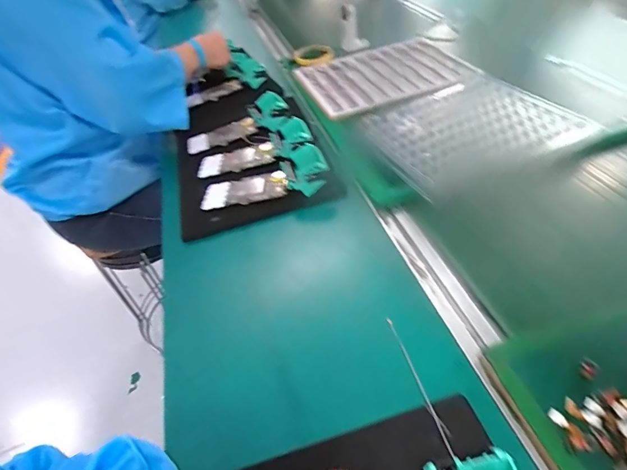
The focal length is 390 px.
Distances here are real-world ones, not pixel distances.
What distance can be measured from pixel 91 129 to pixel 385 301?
68.4cm

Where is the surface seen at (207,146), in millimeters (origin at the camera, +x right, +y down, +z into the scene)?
(-202, -171, 748)

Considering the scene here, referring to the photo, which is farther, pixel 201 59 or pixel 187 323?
pixel 201 59

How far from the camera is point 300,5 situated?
245.9 centimetres

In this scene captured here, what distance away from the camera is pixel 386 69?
2.774 feet

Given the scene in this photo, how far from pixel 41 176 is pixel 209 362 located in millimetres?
613

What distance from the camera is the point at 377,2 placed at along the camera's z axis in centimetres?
156.1

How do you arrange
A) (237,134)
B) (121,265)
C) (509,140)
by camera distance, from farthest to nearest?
1. (121,265)
2. (237,134)
3. (509,140)

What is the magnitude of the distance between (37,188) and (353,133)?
0.712 metres

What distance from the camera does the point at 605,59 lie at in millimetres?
1663

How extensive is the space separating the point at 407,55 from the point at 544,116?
0.363 m

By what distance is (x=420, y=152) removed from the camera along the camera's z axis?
581mm

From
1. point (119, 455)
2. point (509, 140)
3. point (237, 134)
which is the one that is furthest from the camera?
point (237, 134)

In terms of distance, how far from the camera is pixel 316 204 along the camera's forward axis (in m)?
0.587

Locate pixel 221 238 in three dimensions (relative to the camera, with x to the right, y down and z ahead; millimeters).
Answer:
(-134, 6, 570)

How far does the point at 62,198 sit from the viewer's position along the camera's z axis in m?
0.892

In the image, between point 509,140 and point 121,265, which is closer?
point 509,140

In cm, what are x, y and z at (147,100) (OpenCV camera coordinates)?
(-32.8, -26.5, 77.0)

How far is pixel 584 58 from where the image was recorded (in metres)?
1.719

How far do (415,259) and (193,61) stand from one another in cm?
64.8

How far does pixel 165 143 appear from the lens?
0.857 metres

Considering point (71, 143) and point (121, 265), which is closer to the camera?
point (71, 143)

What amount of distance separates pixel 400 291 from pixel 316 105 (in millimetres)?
443
